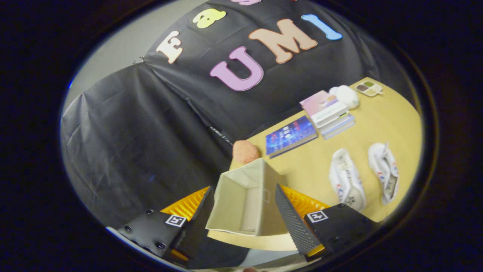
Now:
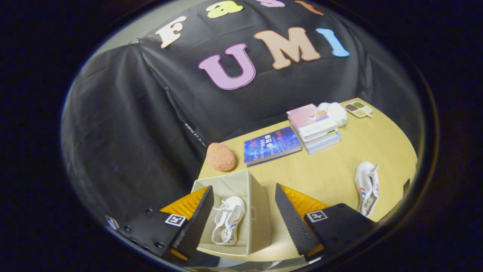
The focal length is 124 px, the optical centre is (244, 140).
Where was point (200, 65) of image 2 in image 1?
[212, 73]
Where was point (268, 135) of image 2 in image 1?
[286, 127]
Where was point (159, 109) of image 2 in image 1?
[185, 118]
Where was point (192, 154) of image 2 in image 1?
[222, 154]
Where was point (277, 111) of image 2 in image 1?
[294, 103]
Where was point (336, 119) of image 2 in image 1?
[345, 102]
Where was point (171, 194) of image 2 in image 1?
hidden
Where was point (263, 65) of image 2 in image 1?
[268, 63]
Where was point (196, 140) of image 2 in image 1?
[224, 141]
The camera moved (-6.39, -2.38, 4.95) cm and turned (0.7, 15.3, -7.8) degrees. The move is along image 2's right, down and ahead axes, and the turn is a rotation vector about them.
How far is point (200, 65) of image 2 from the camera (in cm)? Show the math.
Match in image 1: (212, 73)
Lens distortion: too large to triangulate
Depth ≈ 61.5 cm
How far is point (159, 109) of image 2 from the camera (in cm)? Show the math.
Match in image 1: (185, 118)
Lens distortion: too large to triangulate
Depth ≈ 68.6 cm
